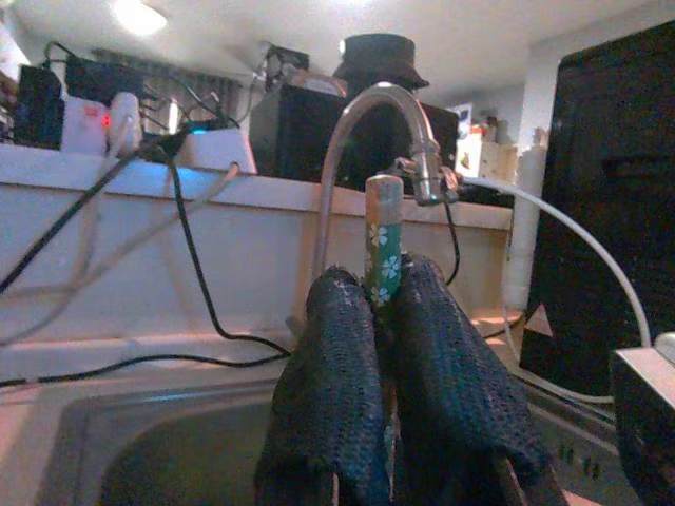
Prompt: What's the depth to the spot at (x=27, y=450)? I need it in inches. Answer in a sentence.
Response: The spot at (x=27, y=450) is at a depth of 13.2 in.

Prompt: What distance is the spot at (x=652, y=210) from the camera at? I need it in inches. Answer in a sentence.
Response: In this image, the depth of the spot at (x=652, y=210) is roughly 18.5 in.

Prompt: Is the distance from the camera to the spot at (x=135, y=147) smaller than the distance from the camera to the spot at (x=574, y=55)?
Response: yes

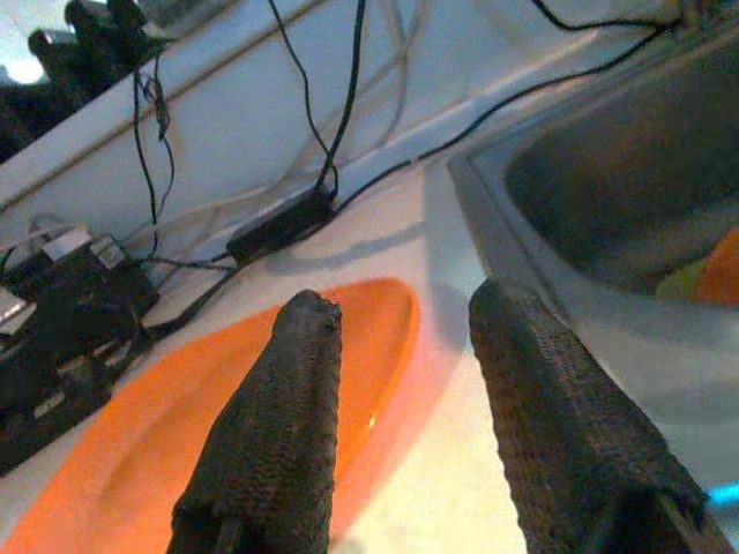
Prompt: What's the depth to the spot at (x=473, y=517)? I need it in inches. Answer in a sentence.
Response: The spot at (x=473, y=517) is at a depth of 5.4 in.

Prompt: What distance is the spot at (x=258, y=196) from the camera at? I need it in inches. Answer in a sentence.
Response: In this image, the depth of the spot at (x=258, y=196) is roughly 22.1 in.

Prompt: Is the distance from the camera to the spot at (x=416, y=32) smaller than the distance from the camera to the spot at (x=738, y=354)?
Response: no

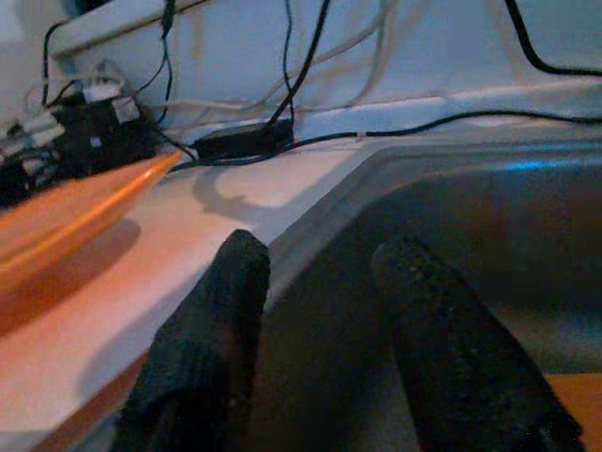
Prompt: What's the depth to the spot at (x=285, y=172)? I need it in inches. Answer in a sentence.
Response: The spot at (x=285, y=172) is at a depth of 16.0 in.

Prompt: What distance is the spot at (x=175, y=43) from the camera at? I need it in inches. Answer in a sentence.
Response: In this image, the depth of the spot at (x=175, y=43) is roughly 21.1 in.

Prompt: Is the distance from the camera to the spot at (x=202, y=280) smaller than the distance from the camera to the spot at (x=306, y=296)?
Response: yes

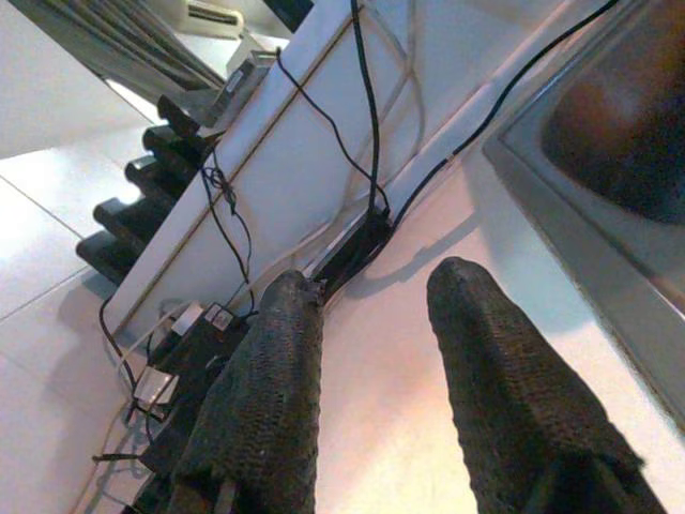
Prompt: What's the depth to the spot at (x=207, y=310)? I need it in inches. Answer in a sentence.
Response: The spot at (x=207, y=310) is at a depth of 24.2 in.

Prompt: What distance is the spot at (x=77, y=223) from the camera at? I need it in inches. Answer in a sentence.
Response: In this image, the depth of the spot at (x=77, y=223) is roughly 33.7 in.

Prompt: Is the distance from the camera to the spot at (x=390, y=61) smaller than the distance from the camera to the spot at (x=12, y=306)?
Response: yes

